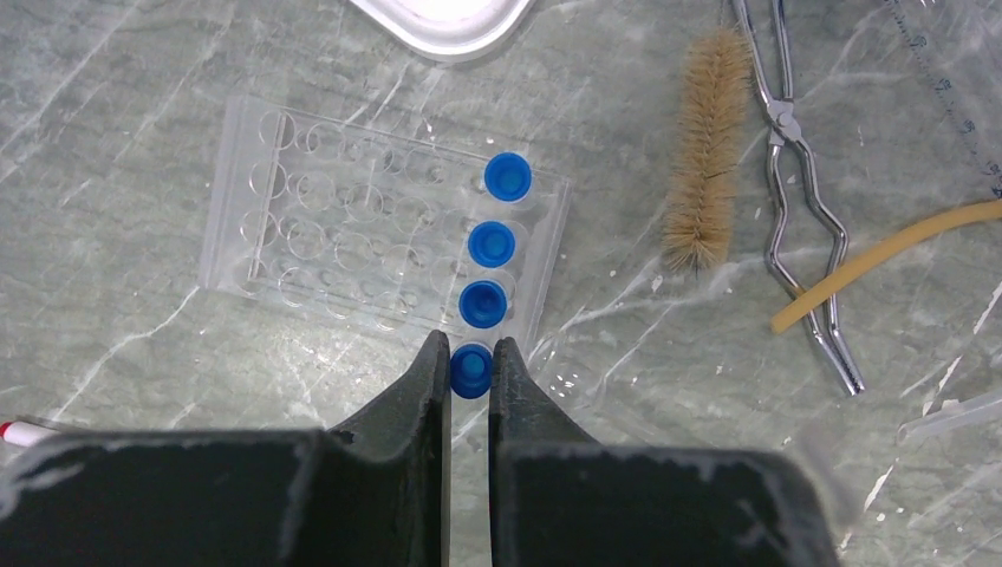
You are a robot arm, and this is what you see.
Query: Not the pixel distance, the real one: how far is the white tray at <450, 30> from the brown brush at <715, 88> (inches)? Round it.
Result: Around 4 in, point to point.
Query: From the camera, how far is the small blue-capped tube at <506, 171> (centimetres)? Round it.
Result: It's 15 cm away.
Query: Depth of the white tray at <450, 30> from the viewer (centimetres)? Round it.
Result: The depth is 20 cm.
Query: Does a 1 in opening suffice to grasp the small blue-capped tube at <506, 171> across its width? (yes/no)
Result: yes
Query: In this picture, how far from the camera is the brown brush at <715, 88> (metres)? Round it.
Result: Looks like 0.20 m.
